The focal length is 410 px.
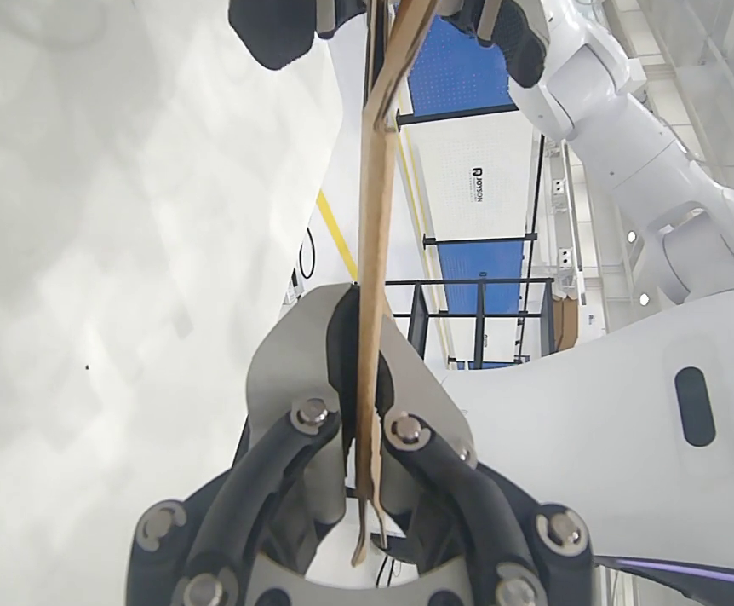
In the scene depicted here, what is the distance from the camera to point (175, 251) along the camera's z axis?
0.308 m

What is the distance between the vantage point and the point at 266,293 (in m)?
0.438

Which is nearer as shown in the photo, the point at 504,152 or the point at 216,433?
the point at 216,433

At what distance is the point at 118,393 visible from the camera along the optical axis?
0.255 metres

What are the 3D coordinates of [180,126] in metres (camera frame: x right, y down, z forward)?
(-0.143, -0.135, 0.312)

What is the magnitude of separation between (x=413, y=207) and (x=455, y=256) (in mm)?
653

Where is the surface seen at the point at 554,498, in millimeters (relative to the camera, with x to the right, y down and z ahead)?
(184, 190, 385)

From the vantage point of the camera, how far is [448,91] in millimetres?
3024

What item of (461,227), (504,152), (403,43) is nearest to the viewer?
(403,43)

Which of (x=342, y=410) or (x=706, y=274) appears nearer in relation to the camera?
(x=342, y=410)

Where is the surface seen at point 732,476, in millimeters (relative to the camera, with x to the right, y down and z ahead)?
(277, 130, 289)

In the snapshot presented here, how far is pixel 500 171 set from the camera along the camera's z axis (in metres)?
3.459

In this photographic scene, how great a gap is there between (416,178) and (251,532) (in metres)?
3.807

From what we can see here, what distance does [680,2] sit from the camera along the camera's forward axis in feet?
14.735

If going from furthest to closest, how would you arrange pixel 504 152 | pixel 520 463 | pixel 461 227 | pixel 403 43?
1. pixel 461 227
2. pixel 504 152
3. pixel 520 463
4. pixel 403 43

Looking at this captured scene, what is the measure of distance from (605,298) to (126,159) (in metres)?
5.552

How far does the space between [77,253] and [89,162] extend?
56mm

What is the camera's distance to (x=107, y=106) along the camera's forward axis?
24.8 centimetres

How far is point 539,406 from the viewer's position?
0.431 metres

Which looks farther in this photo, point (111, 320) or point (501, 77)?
point (501, 77)

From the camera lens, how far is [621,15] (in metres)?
5.019

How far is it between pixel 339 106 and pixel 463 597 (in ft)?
2.283

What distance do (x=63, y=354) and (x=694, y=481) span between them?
1.484ft
